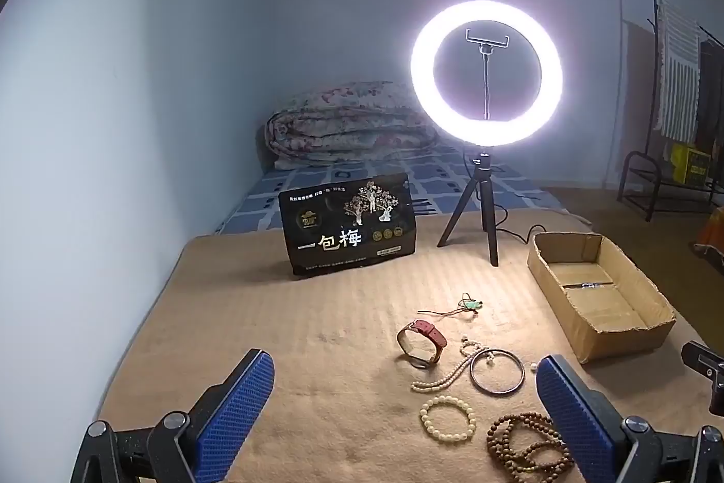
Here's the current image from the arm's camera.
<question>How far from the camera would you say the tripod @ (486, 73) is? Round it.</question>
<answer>About 45 centimetres.</answer>
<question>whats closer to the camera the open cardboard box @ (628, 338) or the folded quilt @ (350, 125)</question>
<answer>The open cardboard box.</answer>
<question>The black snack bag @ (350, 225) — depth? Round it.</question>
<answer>About 55 centimetres.</answer>
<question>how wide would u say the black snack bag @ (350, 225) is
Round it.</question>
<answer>About 15 centimetres.</answer>
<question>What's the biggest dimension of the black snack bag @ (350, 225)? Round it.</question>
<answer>About 24 centimetres.</answer>
